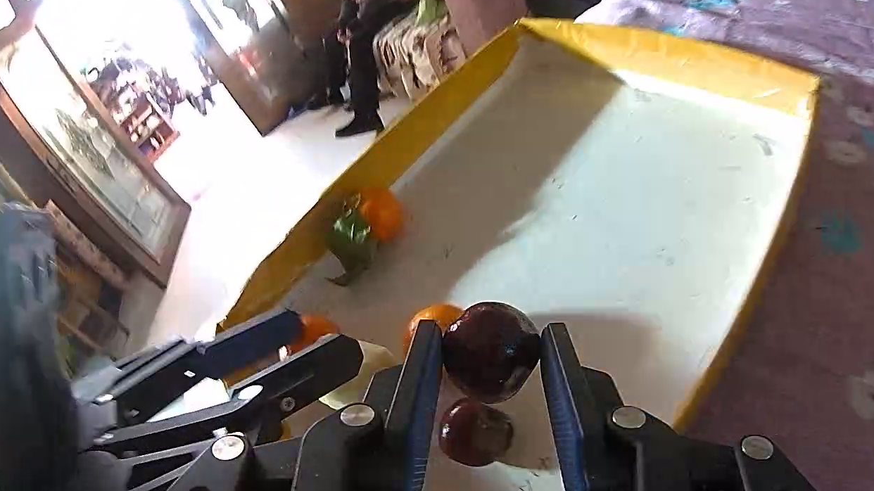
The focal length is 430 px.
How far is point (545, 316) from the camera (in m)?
0.199
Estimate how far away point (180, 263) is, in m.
2.090
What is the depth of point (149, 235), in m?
2.066
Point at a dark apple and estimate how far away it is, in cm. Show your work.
Position in the image: (491, 347)
Edge pixels: (457, 384), (526, 315)
Size in pixels = sqrt((526 - 457)^2 + (384 - 315)^2) = 98 px
Actual size ≈ 2.6 cm
Depth = focal length * actual size / size in pixels = 430 * 2.6 / 98 = 11.4 cm
